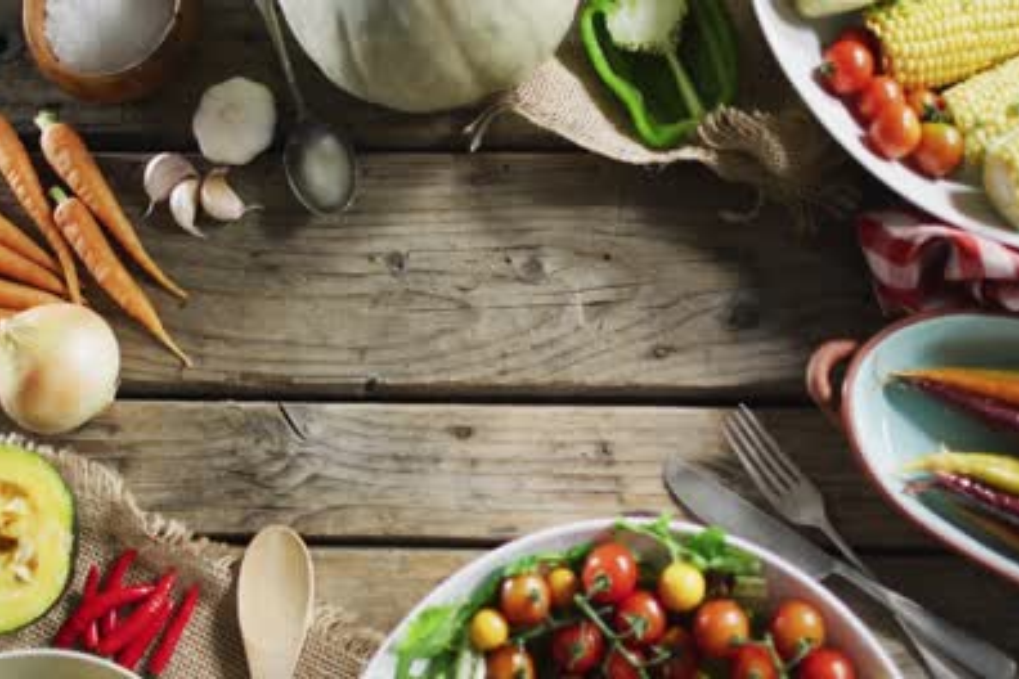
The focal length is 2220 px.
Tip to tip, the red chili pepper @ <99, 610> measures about 6 cm.
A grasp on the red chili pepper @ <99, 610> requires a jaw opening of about 1 cm.
